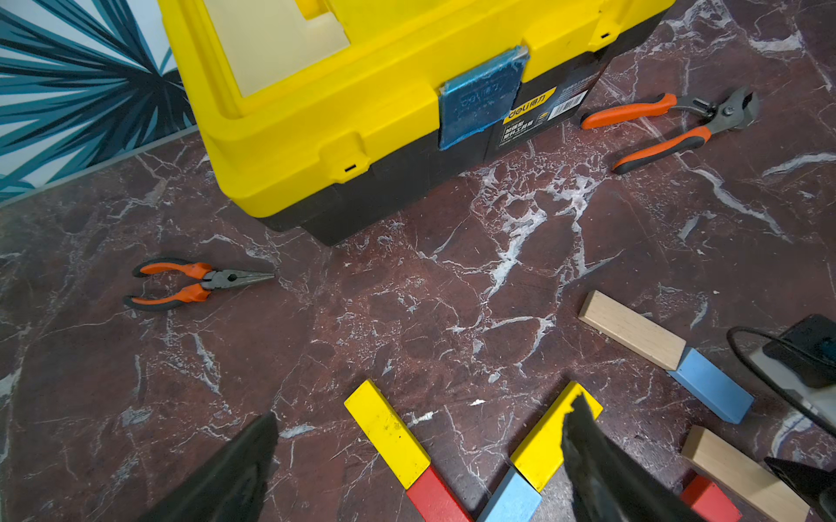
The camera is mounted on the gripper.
Question: Now find how far the light-blue block located at [727, 399] is from the blue block located at [515, 501]. I need it in millimeters. Roughly is fine.
Answer: 209 millimetres

Question: What does the light-blue block located at [727, 399] measure across (millimeters)? Roughly is fine.
Answer: 32 millimetres

